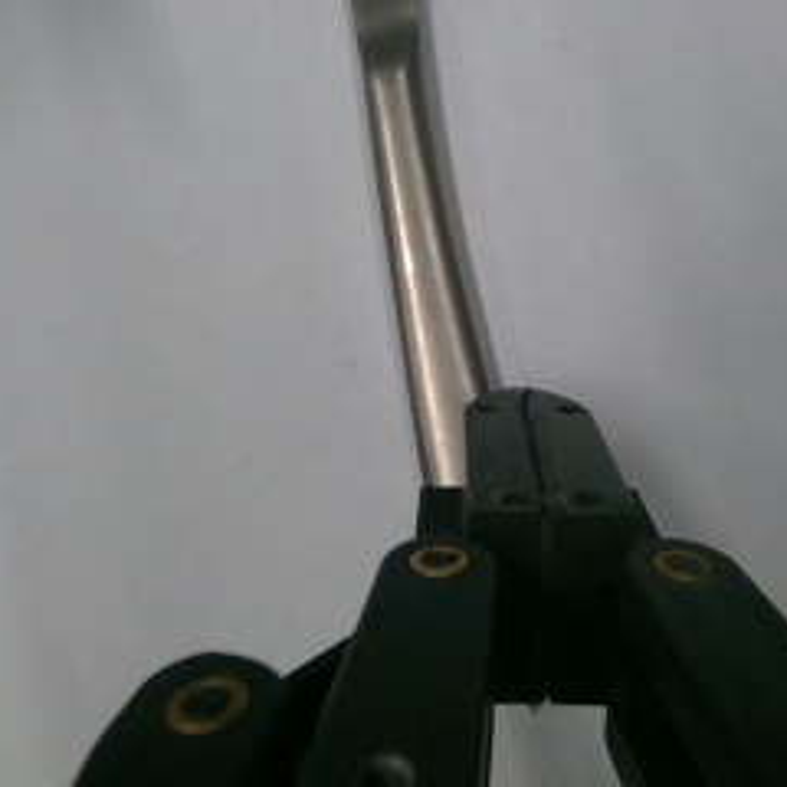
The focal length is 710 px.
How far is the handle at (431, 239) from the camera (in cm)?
11.8
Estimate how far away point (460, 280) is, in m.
0.119
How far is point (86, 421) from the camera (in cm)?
12.4
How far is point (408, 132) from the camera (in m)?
0.122
